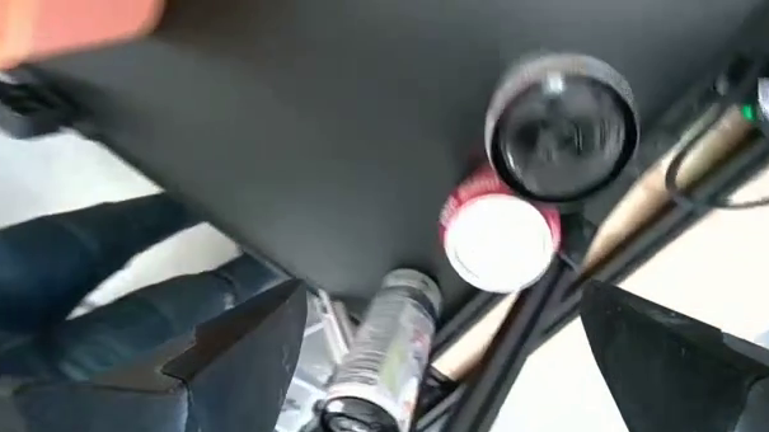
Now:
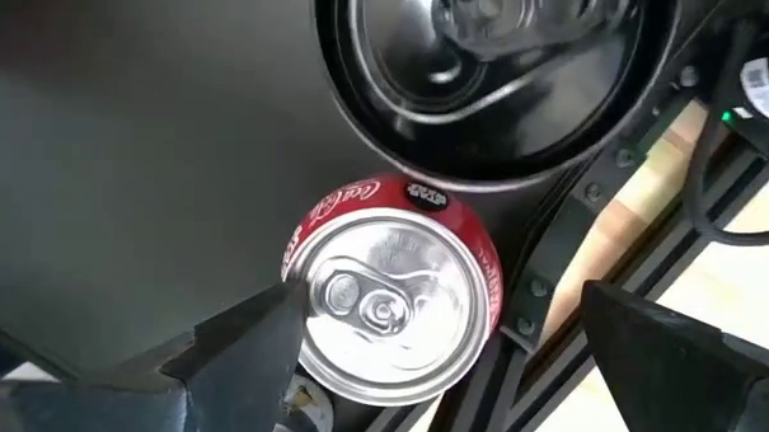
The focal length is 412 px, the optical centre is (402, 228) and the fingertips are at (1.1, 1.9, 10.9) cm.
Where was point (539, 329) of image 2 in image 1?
[582, 258]
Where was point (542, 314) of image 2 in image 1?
[584, 250]
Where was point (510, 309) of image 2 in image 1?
[564, 244]
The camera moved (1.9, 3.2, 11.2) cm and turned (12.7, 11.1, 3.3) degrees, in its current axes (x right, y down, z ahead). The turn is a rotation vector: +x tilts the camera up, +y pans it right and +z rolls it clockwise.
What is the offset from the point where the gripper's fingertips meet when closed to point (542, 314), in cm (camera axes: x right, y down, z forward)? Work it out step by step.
Same point in image 1: (584, 250)
Lens distortion: small, but there's too little parallax to triangulate reliably
Depth ≈ 17.3 cm
Right of the camera = (x - centre x) × depth / focal length = (542 - 402) × 17.3 / 412 = 5.9 cm
Down from the camera = (y - centre y) × depth / focal length = (314 - 228) × 17.3 / 412 = 3.6 cm
From the fingertips = (right, down, depth) - fingertips = (5.9, 3.6, 17.3) - (1.1, 1.9, 10.9) = (4.8, 1.7, 6.4) cm
Between the fingers? no
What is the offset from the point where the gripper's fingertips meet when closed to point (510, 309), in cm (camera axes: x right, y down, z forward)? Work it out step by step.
Same point in image 1: (564, 244)
Lens distortion: small, but there's too little parallax to triangulate reliably
Depth ≈ 17.2 cm
Right of the camera = (x - centre x) × depth / focal length = (510 - 402) × 17.2 / 412 = 4.5 cm
Down from the camera = (y - centre y) × depth / focal length = (309 - 228) × 17.2 / 412 = 3.4 cm
From the fingertips = (right, down, depth) - fingertips = (4.5, 3.4, 17.2) - (1.1, 1.9, 10.9) = (3.4, 1.5, 6.3) cm
Between the fingers? no
